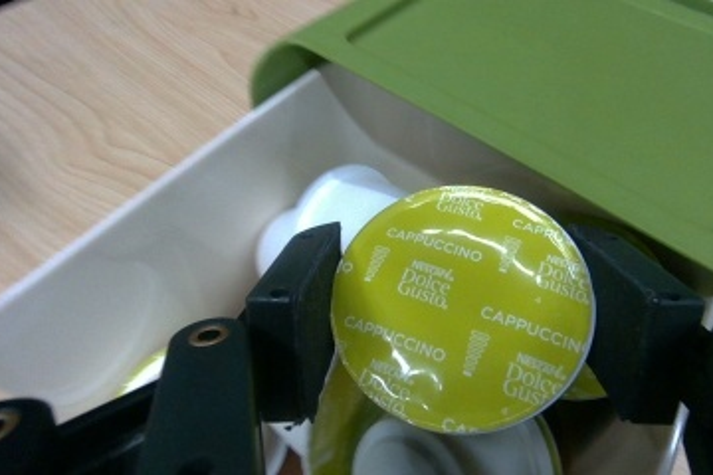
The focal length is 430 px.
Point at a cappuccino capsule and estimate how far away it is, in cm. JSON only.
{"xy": [464, 307], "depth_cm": 8.4}
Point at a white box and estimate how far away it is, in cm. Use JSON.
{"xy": [139, 268], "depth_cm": 12.0}
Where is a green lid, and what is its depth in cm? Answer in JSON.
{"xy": [585, 109], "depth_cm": 12.2}
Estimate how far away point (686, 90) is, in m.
0.130
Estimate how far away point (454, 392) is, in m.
0.081
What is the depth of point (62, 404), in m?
0.120
